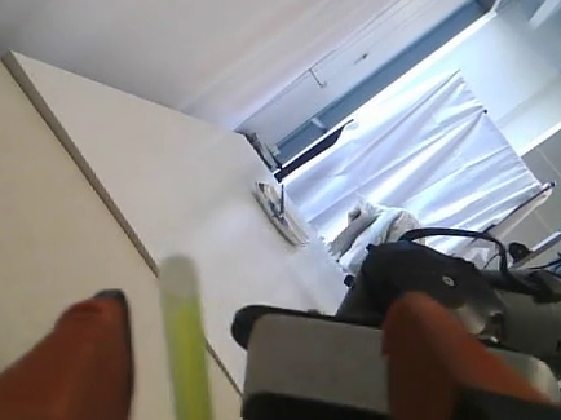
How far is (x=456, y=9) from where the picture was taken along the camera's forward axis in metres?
4.020

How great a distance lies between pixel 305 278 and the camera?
158.3 cm

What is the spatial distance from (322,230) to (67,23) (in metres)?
2.086

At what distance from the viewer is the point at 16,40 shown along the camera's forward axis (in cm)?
104.9

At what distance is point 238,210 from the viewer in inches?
56.99

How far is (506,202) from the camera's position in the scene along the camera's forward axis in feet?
9.805

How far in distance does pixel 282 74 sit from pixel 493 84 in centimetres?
249.1

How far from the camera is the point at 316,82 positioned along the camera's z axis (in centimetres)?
352.2

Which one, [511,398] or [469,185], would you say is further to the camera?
[469,185]

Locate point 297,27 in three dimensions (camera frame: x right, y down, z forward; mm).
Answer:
(51, -529, 1820)

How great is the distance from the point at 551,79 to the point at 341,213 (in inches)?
77.25

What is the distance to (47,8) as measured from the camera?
1026 mm

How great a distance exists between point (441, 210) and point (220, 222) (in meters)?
1.987

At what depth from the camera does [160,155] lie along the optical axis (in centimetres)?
118.8

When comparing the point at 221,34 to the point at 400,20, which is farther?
the point at 400,20

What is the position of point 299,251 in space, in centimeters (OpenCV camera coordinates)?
(5.0, 11.1, 172.9)

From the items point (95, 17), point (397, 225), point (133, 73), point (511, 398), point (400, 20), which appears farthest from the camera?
point (400, 20)

